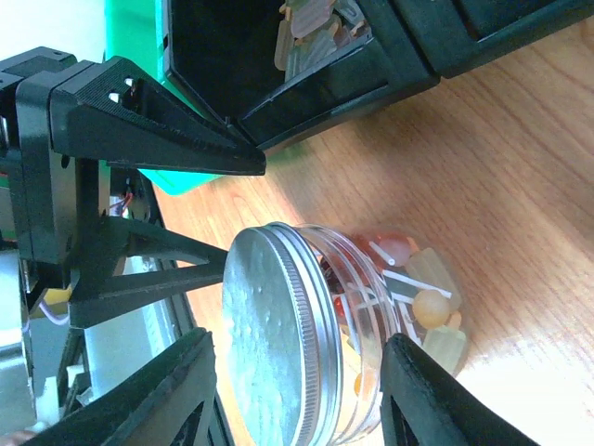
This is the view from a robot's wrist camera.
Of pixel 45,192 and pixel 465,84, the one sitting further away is pixel 465,84.
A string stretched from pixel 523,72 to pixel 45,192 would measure 0.18 metres.
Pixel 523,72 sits 0.13 metres from the camera.
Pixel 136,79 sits 0.15 metres from the camera.
